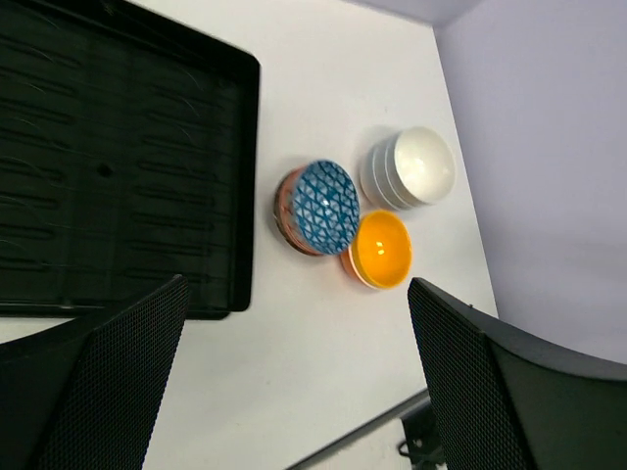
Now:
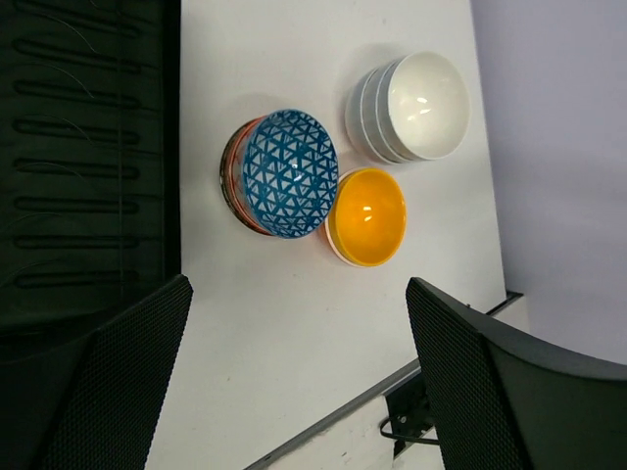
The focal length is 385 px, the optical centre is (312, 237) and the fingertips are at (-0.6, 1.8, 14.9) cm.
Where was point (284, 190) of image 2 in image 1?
[317, 224]
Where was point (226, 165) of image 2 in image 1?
[279, 199]
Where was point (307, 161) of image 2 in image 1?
[334, 201]
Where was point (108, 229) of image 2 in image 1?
[192, 241]
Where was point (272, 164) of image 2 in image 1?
[308, 204]
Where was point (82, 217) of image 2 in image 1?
[175, 231]
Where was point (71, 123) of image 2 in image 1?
[174, 164]
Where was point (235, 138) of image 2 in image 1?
[285, 180]
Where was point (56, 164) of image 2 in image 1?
[161, 191]
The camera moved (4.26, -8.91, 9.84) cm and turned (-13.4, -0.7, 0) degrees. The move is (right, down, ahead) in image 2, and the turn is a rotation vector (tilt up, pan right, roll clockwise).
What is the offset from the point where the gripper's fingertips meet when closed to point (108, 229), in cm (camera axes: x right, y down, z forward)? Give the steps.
Same point in image 1: (192, 241)
Lens distortion: small
Corrected for the turn = (192, 241) rotated by (13.4, 0.7, 0) degrees = (194, 150)
Parallax in x = 194 - 108 = 86 px
Pixels from centre = 194 - 312 = -118 px
Depth = (focal length * move right - pixels from centre * move ahead) / parallax = (385 * 4.26 - (-118) * 9.84) / 86 = (1640.1 - (-1161.12)) / 86 = 2801.22 / 86 = 32.6 cm
Right of the camera = (x - centre x) * depth / focal length = (108 - 312) * 32.6 / 385 = -17.3 cm
Down from the camera = (y - centre y) * depth / focal length = (229 - 237) * 32.6 / 385 = -0.7 cm
Offset = (right, down, depth) - fingertips = (-17.3, -0.7, 32.6) - (-0.6, 1.8, 14.9) = (-16.7, -2.5, 17.7) cm
Would the fingertips close on that exact spot? no
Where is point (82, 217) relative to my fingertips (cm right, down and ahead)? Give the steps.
Same point in image 1: (175, 231)
Lens distortion: small
Corrected for the turn = (175, 231) rotated by (13.4, 0.7, 0) degrees = (176, 139)
Parallax in x = 176 - 82 = 94 px
Pixels from centre = 176 - 312 = -136 px
Depth = (focal length * move right - pixels from centre * move ahead) / parallax = (385 * 4.26 - (-136) * 9.84) / 94 = (1640.1 - (-1338.24)) / 94 = 2978.34 / 94 = 31.7 cm
Right of the camera ≈ -19.1 cm
Down from the camera ≈ -1.6 cm
Offset = (right, down, depth) - fingertips = (-19.1, -1.6, 31.7) - (-0.6, 1.8, 14.9) = (-18.5, -3.4, 16.8) cm
Would the fingertips close on that exact spot? no
